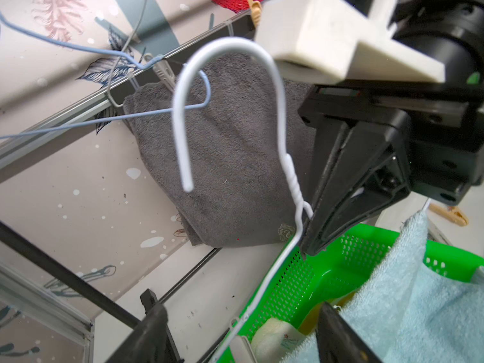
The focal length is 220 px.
### Along the gripper's forward direction, how far do the fingertips have left to the blue towel seen at <439, 327> in cm?
7.9 centimeters

### which direction should the robot hand go, and how much, to face the blue towel seen at <439, 327> straight on
Answer in cm.
Right: 20.9 centimeters, down: 13.6 centimeters

### How far is it, along the gripper's heading, from the fingertips to the green basket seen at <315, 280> in cm?
22.1 centimeters

### To center the gripper on the green basket, go left or right?
Right

